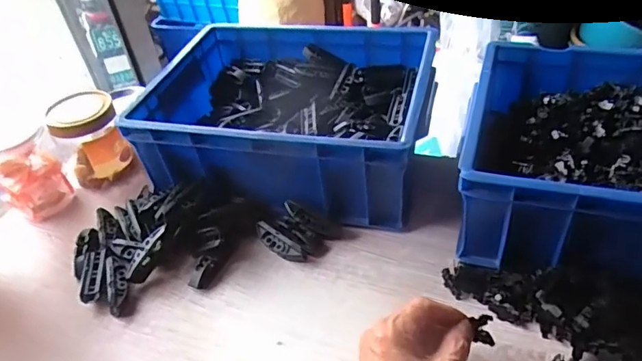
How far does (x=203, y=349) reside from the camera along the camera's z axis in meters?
0.48

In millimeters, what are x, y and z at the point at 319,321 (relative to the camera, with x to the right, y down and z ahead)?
(-1, 139, 492)

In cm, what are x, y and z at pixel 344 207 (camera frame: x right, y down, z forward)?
(2.7, 3.1, 56.7)

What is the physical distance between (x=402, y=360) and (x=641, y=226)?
26.1 centimetres

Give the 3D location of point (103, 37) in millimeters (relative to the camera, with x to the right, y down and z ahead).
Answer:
(-883, -578, 2020)

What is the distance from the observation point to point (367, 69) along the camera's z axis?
68.5 centimetres

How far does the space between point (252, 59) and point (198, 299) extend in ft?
1.24

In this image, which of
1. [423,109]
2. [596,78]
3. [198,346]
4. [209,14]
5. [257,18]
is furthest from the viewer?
[209,14]

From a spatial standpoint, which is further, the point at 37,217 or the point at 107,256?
the point at 37,217

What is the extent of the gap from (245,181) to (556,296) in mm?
343

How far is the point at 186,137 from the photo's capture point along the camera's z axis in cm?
55.1

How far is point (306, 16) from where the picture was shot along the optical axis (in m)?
1.86

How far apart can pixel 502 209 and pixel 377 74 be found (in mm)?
297

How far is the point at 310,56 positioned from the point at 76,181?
14.75 inches

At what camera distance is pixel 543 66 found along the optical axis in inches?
24.26

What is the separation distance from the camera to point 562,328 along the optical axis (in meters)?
0.45

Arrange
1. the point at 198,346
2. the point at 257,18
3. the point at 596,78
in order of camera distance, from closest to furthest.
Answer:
1. the point at 198,346
2. the point at 596,78
3. the point at 257,18

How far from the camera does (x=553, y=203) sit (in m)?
0.43

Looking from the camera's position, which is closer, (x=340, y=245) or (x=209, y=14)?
(x=340, y=245)

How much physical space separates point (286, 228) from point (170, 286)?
142mm

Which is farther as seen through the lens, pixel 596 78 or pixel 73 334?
pixel 596 78

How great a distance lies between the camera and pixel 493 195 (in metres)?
0.45

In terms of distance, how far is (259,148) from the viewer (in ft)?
1.76
